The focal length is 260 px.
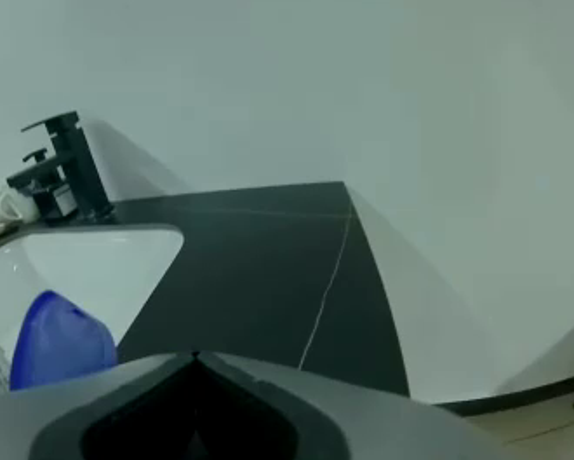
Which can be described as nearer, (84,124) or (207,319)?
(207,319)

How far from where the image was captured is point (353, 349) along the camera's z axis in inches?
6.36

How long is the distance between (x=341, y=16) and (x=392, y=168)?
0.209 m

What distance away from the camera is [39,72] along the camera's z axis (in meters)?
0.275

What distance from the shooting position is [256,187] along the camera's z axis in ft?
1.313

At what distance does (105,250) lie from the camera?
1.104 ft

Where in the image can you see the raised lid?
(56, 338)

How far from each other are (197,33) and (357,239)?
0.321 meters

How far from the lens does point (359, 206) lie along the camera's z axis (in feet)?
1.351

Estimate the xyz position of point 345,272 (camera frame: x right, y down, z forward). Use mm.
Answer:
(48, 35, 224)

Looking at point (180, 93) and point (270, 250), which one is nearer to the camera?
point (270, 250)

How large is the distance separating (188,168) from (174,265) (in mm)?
199

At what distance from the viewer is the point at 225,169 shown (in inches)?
15.27

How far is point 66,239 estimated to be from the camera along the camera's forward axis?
0.343m

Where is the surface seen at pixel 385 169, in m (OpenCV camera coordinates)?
(0.142, -0.084, 0.385)

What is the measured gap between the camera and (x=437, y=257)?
0.457 m

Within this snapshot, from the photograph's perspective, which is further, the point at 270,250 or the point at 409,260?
the point at 409,260

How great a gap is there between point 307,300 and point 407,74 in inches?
12.37
